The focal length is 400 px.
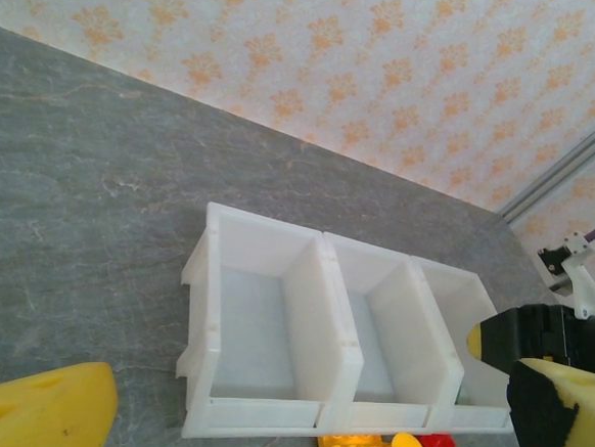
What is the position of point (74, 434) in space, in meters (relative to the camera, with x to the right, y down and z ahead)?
(-0.045, 0.043, 0.081)

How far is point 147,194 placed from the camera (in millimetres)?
435

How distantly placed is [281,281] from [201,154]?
0.670 ft

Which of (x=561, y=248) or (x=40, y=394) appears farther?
(x=561, y=248)

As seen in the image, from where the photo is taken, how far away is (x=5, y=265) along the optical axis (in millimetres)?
314

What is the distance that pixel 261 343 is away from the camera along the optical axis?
1.247 ft

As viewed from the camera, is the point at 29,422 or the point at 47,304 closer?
the point at 29,422

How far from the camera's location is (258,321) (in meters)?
0.394

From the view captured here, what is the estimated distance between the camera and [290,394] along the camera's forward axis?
361mm

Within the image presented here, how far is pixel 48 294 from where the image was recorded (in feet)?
1.033

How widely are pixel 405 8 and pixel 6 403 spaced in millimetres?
655

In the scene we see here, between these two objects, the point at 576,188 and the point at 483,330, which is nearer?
the point at 483,330

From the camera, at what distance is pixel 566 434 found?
7.0cm

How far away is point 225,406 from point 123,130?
351 mm

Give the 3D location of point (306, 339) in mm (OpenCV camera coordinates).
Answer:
(8, 107, 369)

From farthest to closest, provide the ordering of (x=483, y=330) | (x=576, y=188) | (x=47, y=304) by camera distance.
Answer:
(x=576, y=188), (x=483, y=330), (x=47, y=304)

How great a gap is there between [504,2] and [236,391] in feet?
2.154

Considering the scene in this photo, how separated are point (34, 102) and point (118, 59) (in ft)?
0.527

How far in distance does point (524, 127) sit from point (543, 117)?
0.120 feet

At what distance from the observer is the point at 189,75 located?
1.983ft

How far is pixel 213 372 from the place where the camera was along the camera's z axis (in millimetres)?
271

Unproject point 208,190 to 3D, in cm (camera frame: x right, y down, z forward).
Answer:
(-10.7, -3.9, 48.7)

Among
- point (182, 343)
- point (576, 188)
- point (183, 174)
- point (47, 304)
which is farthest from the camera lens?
point (576, 188)
